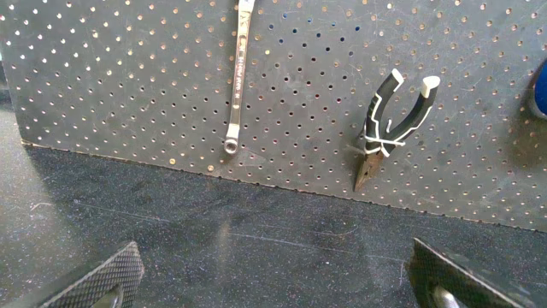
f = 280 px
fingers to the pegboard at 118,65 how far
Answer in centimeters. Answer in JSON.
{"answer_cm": 31.9}
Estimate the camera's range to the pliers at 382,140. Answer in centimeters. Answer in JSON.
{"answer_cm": 30.4}
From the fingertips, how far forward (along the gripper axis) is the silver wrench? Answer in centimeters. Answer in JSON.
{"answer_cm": 22.9}
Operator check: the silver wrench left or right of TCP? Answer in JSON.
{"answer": "left"}
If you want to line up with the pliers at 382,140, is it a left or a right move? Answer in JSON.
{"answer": "right"}
